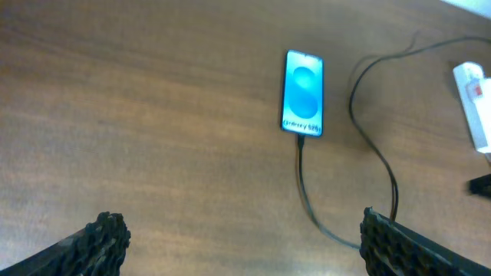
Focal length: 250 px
fingertip-to-phone near (x=302, y=112) distance: 35.3 cm
